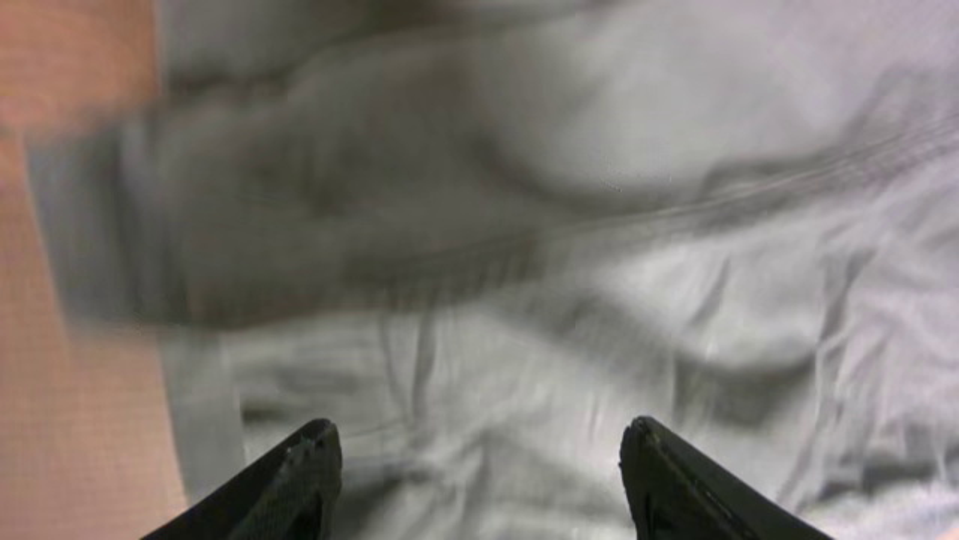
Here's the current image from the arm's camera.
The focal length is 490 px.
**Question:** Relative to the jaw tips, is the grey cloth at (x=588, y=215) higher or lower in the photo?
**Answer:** The grey cloth at (x=588, y=215) is higher in the photo.

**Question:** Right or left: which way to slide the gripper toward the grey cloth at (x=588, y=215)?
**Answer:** For the grey cloth at (x=588, y=215), it's right.

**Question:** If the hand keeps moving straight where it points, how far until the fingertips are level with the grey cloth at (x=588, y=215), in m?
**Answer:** About 0.110 meters.

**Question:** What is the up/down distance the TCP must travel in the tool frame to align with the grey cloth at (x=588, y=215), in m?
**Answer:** Just 0.008 meters up.

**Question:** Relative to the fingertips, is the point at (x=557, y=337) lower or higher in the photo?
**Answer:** The point at (x=557, y=337) is higher in the photo.

